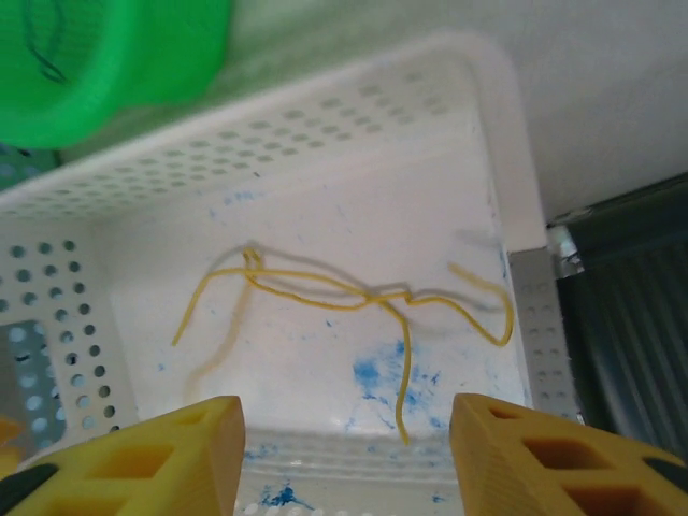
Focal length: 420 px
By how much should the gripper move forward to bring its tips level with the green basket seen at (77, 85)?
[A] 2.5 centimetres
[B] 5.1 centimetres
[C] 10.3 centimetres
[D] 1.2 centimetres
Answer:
C
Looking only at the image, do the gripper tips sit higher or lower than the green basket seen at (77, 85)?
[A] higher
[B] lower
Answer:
B
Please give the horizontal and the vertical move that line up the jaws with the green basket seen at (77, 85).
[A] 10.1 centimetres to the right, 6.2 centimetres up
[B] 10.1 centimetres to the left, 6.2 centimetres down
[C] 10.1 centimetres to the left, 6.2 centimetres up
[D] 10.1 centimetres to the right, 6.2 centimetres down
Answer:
C
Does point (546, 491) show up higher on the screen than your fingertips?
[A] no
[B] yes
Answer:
A
